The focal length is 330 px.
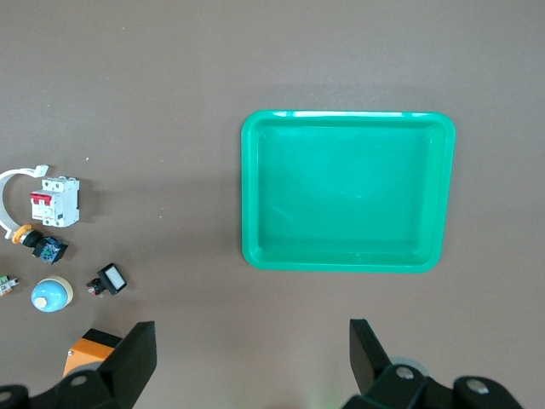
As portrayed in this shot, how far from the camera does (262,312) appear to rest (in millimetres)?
609

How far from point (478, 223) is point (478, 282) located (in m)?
0.109

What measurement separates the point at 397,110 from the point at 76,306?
26.70 inches

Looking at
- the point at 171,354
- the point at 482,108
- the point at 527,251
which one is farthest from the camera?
the point at 171,354

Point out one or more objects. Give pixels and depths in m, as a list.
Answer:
- green tray (349, 113): 0.510 m

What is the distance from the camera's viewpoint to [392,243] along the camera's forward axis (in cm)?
57.1

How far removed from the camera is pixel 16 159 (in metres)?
0.568

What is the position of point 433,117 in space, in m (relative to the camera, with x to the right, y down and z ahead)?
(0.243, -0.135, 0.500)

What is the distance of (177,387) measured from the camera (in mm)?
651

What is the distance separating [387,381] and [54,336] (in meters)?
0.741

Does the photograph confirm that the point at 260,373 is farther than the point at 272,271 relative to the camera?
Yes

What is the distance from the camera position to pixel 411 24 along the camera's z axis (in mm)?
497

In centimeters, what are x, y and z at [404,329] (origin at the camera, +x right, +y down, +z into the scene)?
(23.8, 22.7, 60.3)

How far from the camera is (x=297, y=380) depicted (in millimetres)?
636

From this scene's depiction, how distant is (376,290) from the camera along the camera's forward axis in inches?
23.22

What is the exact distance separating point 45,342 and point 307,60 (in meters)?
0.719

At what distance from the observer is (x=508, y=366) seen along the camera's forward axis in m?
0.611

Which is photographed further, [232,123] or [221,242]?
[221,242]
